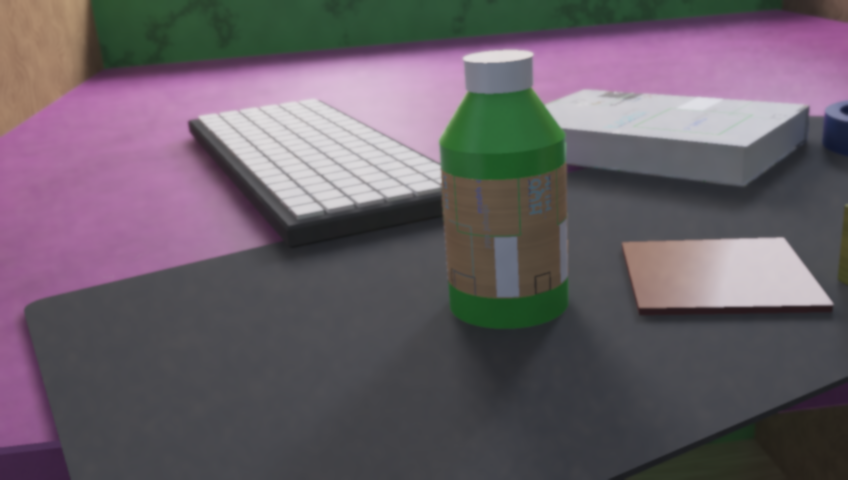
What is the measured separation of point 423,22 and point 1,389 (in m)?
1.037

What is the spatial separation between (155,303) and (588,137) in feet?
1.053

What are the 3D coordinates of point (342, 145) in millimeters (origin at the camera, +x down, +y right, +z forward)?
(-72, -62, 671)

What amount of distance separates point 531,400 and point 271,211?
257 mm

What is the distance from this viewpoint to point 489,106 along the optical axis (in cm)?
37.2

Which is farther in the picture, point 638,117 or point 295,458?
point 638,117

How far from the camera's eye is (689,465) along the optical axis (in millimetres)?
1581

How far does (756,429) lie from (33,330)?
1.474 m

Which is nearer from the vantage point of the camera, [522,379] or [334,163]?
[522,379]

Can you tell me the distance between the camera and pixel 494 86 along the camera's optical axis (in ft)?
1.214

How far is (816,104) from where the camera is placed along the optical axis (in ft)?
2.506

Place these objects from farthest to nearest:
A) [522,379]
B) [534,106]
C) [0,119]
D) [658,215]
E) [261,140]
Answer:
1. [0,119]
2. [261,140]
3. [658,215]
4. [534,106]
5. [522,379]

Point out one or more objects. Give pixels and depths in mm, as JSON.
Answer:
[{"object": "keyboard", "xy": [320, 170], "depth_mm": 604}, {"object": "tile", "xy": [721, 278], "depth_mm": 419}]

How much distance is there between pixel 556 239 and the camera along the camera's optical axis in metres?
0.389

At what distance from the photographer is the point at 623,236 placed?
0.491m

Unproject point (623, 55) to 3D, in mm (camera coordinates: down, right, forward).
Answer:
(-225, 243, 1076)

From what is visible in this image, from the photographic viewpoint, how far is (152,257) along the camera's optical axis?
524mm

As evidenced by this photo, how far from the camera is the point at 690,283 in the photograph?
1.365 feet
